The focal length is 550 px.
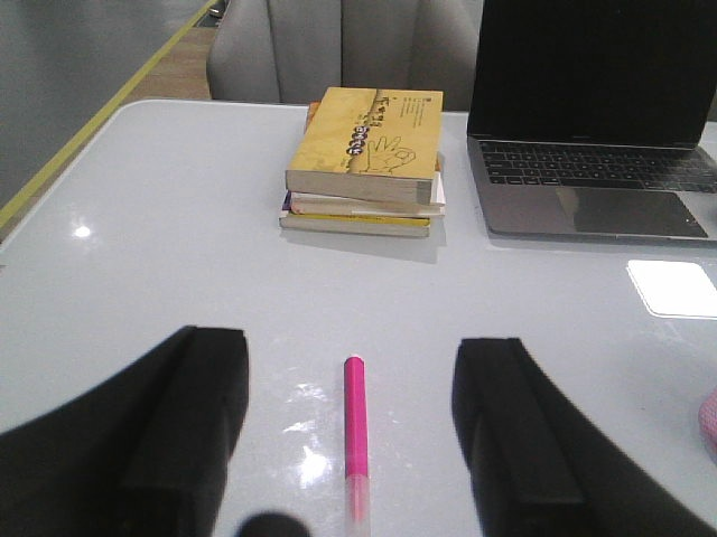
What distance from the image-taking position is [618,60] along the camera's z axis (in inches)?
26.43

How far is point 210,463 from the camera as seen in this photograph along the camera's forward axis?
0.263 ft

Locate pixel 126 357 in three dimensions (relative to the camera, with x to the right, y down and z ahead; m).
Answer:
(-0.180, 0.088, 0.428)

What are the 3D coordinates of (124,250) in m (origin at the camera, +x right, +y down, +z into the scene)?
(-0.225, 0.006, 0.530)

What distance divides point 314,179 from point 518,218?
216mm

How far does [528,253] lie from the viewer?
54.5 centimetres

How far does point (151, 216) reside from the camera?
0.57m

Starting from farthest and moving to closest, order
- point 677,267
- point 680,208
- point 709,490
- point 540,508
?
point 680,208, point 677,267, point 709,490, point 540,508

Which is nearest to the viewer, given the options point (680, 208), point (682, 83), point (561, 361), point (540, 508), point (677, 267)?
point (540, 508)

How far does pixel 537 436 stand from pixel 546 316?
420 millimetres

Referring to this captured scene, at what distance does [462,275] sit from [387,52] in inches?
25.30

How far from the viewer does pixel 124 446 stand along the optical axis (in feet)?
0.25

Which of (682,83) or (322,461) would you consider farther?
(682,83)

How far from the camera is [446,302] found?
48.7 cm

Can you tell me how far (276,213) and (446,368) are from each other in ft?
0.84

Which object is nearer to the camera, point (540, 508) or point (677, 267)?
point (540, 508)

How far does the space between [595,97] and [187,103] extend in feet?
1.81

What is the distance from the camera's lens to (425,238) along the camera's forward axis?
55.9cm

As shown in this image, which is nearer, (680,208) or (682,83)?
(680,208)

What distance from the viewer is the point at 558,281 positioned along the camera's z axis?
51.3 cm

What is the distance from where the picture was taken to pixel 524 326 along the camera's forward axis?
46.7 cm

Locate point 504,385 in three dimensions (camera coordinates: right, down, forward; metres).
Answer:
(0.025, 0.024, 0.094)

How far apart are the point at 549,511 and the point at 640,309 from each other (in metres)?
0.47
